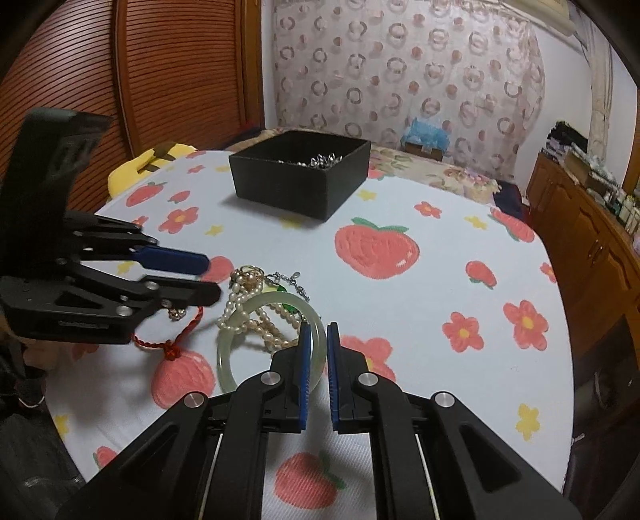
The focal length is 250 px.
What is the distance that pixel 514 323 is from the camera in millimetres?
155

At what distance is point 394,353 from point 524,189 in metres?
2.28

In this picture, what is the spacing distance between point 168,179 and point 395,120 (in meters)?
1.92

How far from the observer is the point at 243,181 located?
0.863ft

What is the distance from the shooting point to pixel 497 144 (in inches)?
53.65

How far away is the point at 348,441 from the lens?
0.11 m

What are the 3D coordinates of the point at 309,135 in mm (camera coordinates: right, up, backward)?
(-14, 189, -312)

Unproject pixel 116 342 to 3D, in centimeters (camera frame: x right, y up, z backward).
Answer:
(-9.2, -3.3, -8.0)

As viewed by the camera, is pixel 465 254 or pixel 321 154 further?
pixel 321 154

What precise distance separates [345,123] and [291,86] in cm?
62.3

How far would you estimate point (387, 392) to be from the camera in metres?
0.07

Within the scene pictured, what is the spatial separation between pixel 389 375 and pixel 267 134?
1.42 metres

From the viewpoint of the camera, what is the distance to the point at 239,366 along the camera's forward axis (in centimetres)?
14.1

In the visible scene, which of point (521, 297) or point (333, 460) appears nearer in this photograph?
point (333, 460)

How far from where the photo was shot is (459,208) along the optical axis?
274 mm

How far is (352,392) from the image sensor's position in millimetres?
75

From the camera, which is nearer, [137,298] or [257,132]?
[137,298]
